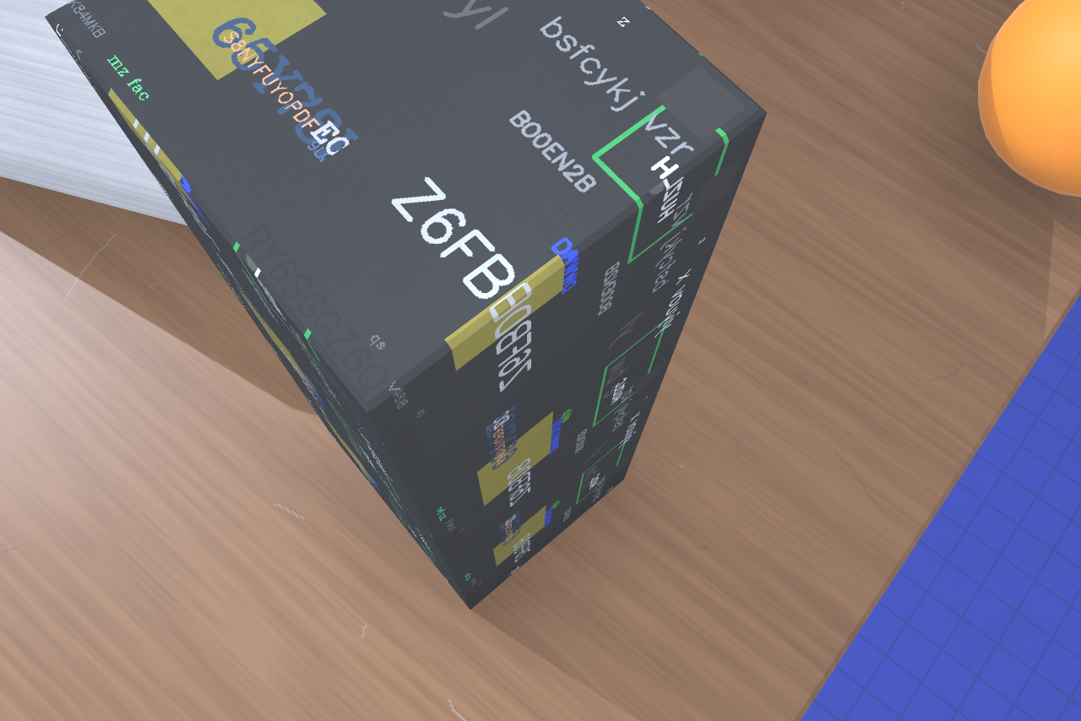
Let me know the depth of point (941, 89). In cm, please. roughly 36.1 centimeters
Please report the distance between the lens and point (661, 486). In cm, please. roughly 29.8 centimeters
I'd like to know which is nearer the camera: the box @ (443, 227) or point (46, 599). the box @ (443, 227)
